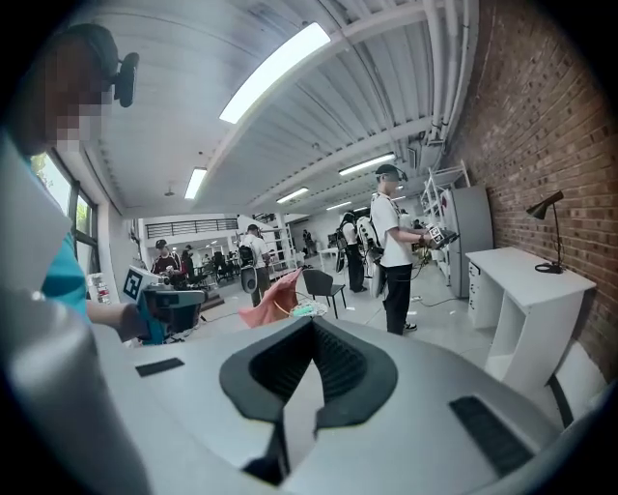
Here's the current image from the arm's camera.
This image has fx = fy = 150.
the spot at pixel (x=446, y=218) depth estimate (cm) ... 170
the spot at pixel (x=274, y=207) camera depth (cm) ... 463
camera depth of the spot at pixel (x=278, y=175) (cm) ... 331
extra camera distance the spot at pixel (x=230, y=146) compared to the spot at pixel (x=251, y=311) (cm) ... 26
the spot at pixel (x=262, y=153) observed depth (cm) ... 229
the spot at pixel (x=227, y=174) observed depth (cm) ... 264
straight-line distance the spot at pixel (x=227, y=174) to the spot at pixel (x=262, y=153) (cm) ... 97
